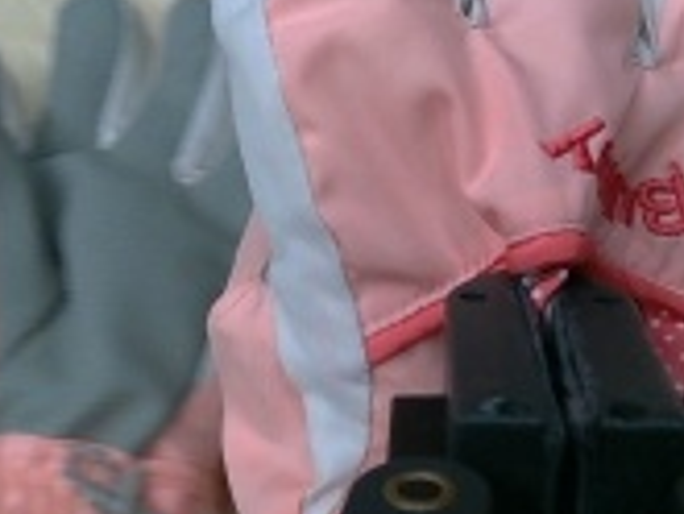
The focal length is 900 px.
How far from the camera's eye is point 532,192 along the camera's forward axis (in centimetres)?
9.6

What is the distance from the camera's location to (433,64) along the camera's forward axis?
0.317ft

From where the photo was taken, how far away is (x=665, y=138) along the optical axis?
4.03 inches

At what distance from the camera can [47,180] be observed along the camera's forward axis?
0.754 ft

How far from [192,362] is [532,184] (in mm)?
123

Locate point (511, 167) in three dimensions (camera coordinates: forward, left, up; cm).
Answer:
(9.7, -1.9, 1.0)

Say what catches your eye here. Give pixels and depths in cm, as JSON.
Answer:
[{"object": "grey palm", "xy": [10, 404], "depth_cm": 19.4}]

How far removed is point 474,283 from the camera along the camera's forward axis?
94mm

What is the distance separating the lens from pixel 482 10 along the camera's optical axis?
0.336 ft

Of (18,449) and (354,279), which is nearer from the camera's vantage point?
(354,279)

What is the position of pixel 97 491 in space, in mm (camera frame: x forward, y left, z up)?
(183, 48, -46)

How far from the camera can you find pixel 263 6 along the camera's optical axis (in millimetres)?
98

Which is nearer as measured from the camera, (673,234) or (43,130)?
(673,234)

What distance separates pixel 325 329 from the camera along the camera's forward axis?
0.099m

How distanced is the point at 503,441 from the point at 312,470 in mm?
34

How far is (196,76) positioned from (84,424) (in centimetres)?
10.1

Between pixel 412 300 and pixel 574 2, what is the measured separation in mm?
37
